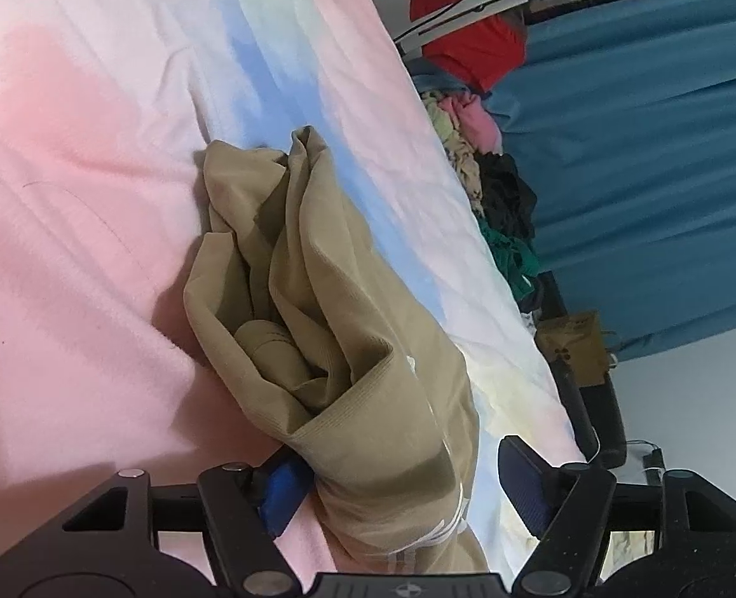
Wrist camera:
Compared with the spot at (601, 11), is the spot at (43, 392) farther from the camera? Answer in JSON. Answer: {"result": false}
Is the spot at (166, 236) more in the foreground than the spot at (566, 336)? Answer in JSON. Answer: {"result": true}
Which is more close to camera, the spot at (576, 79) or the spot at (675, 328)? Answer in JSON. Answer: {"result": "spot at (576, 79)"}
